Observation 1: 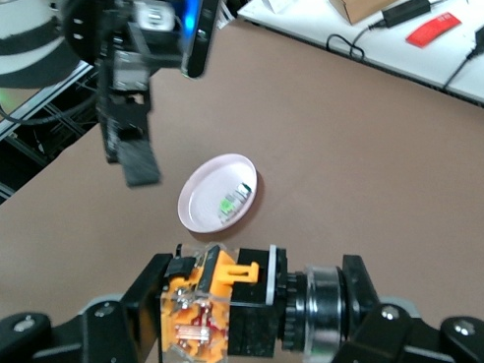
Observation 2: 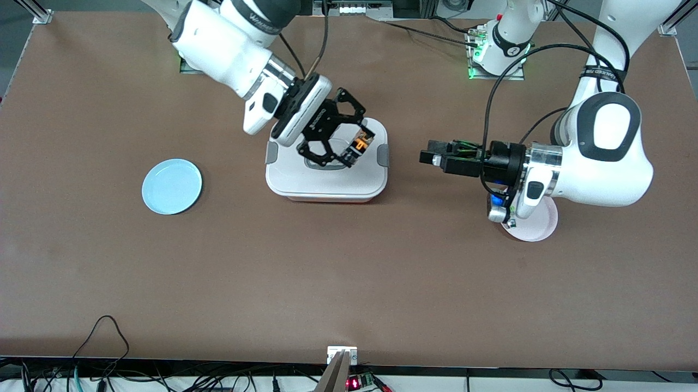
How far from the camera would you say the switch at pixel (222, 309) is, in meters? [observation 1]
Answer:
0.126 m
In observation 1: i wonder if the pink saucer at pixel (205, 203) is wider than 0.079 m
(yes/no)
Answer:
yes
